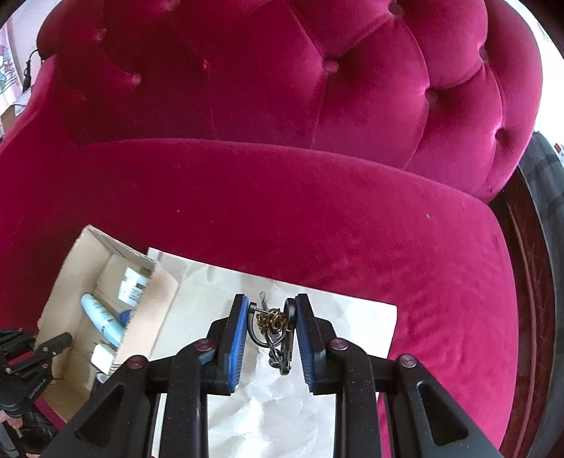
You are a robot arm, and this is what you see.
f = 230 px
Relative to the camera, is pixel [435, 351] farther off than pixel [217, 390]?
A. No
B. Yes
B.

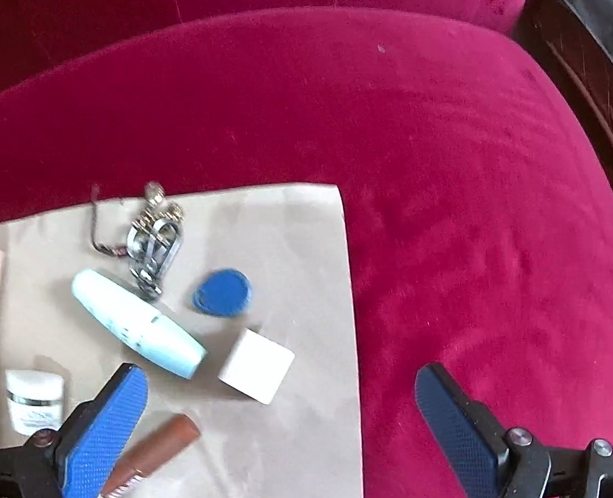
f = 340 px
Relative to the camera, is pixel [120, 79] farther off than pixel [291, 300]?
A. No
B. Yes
B.

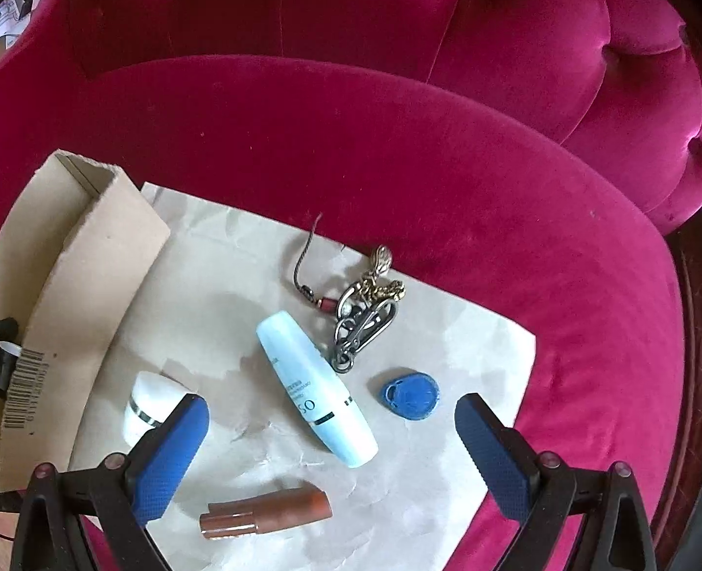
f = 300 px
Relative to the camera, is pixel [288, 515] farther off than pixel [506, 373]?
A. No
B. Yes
A.

